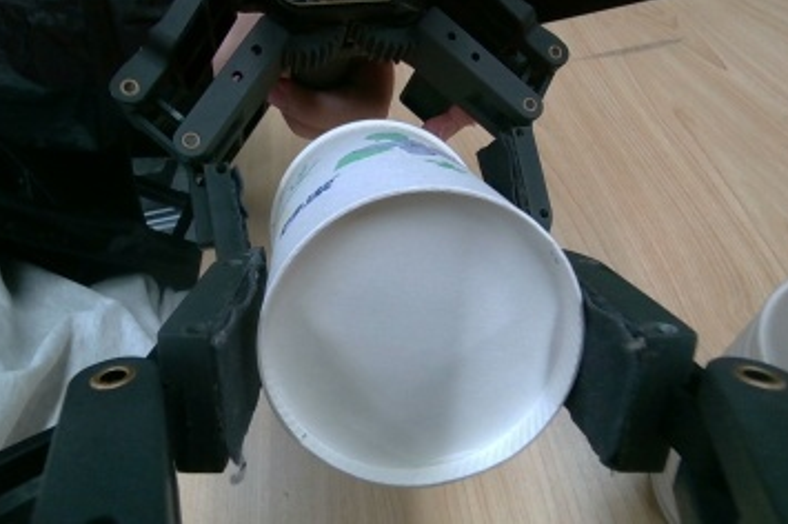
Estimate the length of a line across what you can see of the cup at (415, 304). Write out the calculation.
Real size ≈ 5.0 cm
Edges: (268, 288), (583, 324)
Size in the image = √((583 − 268)² + (324 − 288)²) = 317 px
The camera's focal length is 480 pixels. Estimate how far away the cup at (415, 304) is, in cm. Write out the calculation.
Depth = focal length × real size / size in the image = 480 × 5.0 / 317 = 7.6 cm
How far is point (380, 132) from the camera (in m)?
0.105
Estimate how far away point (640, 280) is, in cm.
26.0
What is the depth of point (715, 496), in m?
0.062
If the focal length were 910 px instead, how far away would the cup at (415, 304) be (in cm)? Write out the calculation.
Depth = focal length × real size / size in the image = 910 × 5.0 / 317 = 14.4 cm
